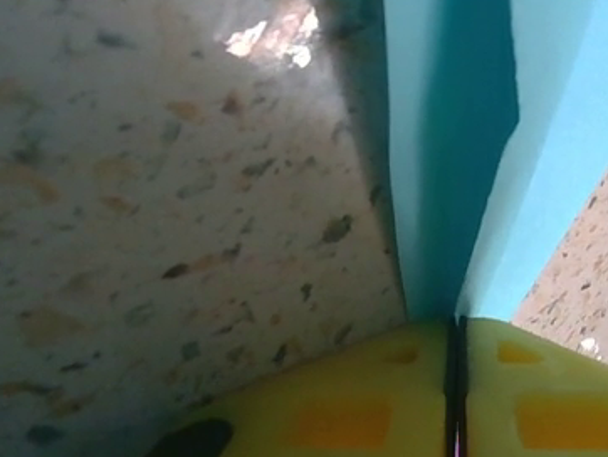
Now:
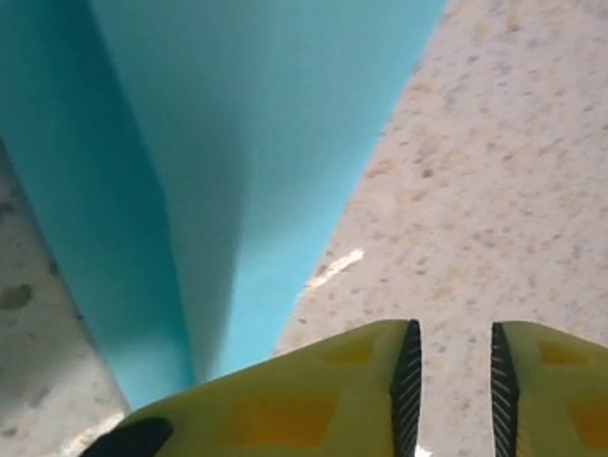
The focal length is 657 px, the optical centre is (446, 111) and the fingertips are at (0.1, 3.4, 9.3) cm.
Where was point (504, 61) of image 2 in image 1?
out of view
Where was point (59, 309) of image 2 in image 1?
[372, 243]
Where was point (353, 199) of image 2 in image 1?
out of view
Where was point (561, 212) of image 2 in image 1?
out of view
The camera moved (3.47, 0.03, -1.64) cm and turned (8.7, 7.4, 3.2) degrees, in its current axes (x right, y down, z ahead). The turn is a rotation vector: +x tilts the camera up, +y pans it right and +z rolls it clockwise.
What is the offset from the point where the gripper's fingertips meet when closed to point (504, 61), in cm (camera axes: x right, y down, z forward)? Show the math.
Match in image 1: out of view, so can't triangulate
Depth by eye: about 14.9 cm
Right of the camera = (x - centre x) * depth / focal length = (504 - 446) * 14.9 / 657 = 1.3 cm
Down from the camera = (y - centre y) * depth / focal length = (61 - 111) * 14.9 / 657 = -1.1 cm
Offset = (right, down, depth) - fingertips = (1.3, -1.1, 14.9) - (0.1, 3.4, 9.3) = (1.2, -4.5, 5.6) cm
Would closing now pinch that exact spot? no
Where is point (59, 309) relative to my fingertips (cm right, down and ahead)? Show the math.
Match in image 1: (372, 243)
Lens distortion: small
With the camera's turn undone = (372, 243) rotated by (-8.7, -7.4, -3.2) degrees = (290, 362)
Disparity in x = 290 - 59 = 231 px
Pixels from centre = 290 - 446 = -156 px
Depth = (focal length * move right - pixels from centre * move ahead) / disparity = (657 * 3.47 - (-156) * (-1.64)) / 231 = (2279.79 - 255.84) / 231 = 2023.95 / 231 = 8.8 cm
Right of the camera = (x - centre x) * depth / focal length = (59 - 446) * 8.8 / 657 = -5.2 cm
Down from the camera = (y - centre y) * depth / focal length = (309 - 111) * 8.8 / 657 = 2.7 cm
Offset = (right, down, depth) - fingertips = (-5.2, 2.7, 8.8) - (0.1, 3.4, 9.3) = (-5.3, -0.7, -0.5) cm
Would closing now pinch that exact spot? no
